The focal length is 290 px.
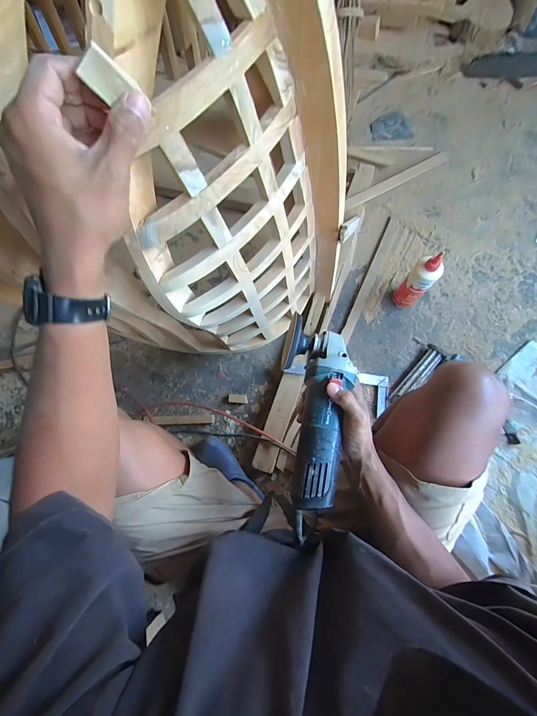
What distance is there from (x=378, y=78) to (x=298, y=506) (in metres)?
1.395

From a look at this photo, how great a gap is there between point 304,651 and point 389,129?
1320 mm

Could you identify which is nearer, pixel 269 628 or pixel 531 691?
pixel 531 691

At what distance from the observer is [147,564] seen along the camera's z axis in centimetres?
46.2

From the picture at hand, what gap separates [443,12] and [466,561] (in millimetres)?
1607

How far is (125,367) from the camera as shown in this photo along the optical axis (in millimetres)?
889

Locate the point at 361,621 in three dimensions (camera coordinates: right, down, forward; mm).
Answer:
(74, 210, 234)

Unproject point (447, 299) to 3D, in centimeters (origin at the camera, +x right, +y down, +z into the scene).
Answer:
(51.8, -17.1, 85.1)

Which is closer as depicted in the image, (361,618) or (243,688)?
(243,688)

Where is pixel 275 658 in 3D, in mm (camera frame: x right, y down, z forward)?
(5, 213, 208)

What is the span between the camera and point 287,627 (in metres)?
0.236

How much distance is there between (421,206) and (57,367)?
1.071 meters

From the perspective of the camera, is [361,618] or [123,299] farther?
[123,299]

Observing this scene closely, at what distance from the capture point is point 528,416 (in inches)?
29.42

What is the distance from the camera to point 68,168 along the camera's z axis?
0.648 ft

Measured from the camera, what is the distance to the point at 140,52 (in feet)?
0.843

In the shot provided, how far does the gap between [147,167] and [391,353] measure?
0.732 meters

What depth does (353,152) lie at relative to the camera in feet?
3.332

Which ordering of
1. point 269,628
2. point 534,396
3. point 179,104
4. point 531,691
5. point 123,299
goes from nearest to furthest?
point 531,691, point 269,628, point 179,104, point 123,299, point 534,396

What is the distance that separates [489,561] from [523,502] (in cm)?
16.3

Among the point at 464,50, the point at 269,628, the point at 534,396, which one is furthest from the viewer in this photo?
the point at 464,50

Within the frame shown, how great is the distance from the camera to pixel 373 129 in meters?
1.009

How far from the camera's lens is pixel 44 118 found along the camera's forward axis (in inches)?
7.48
